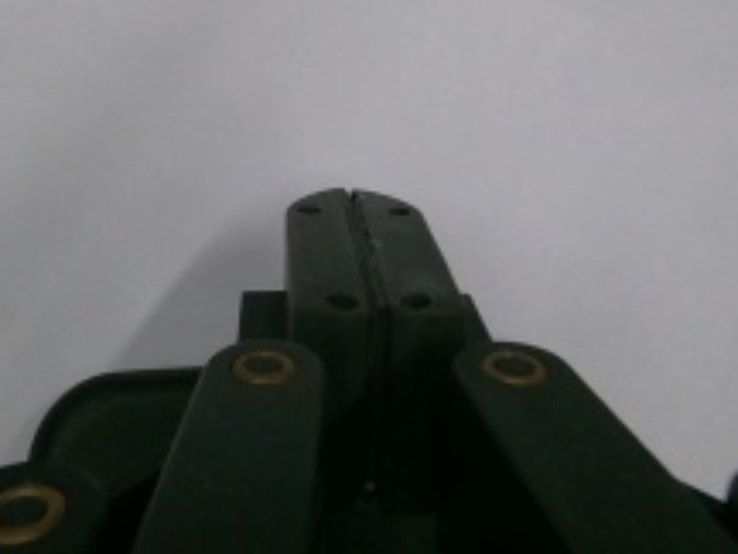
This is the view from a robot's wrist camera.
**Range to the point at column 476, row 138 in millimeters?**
Approximately 129 mm

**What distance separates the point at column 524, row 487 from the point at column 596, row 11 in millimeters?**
Approximately 111 mm

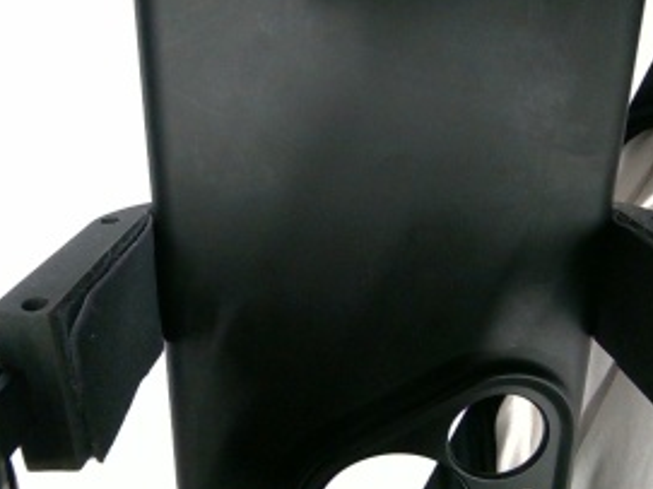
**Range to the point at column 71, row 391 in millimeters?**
Approximately 64 mm

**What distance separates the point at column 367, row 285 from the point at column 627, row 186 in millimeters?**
Approximately 252 mm

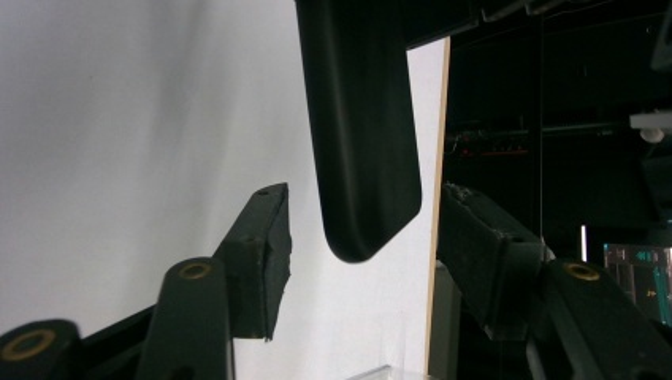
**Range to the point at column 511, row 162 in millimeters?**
Approximately 1828 mm

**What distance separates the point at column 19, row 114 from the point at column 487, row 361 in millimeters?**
Approximately 1921 mm

